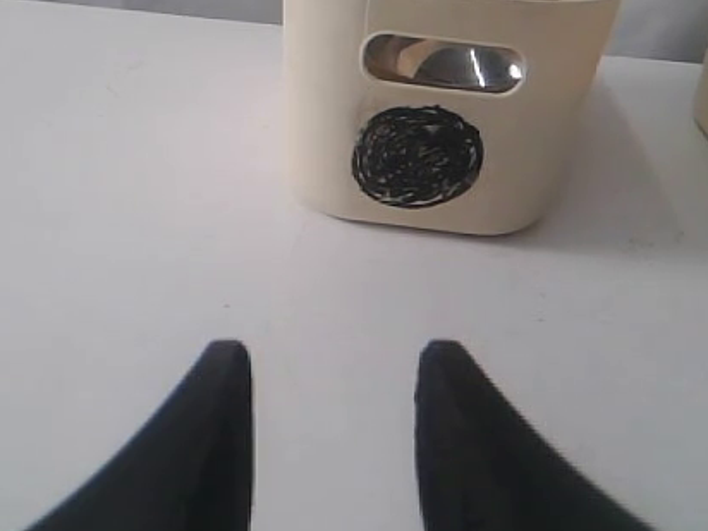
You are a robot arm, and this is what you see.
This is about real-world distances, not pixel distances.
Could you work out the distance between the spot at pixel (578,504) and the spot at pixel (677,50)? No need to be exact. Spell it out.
seventy-six centimetres

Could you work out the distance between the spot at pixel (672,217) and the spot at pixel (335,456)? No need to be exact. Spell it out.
twenty-eight centimetres

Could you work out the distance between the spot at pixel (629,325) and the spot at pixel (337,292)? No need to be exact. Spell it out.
fifteen centimetres

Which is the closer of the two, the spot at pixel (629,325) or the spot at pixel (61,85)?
the spot at pixel (629,325)

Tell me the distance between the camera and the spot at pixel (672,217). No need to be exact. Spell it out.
fifty-two centimetres

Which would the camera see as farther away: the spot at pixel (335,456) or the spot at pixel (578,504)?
the spot at pixel (335,456)

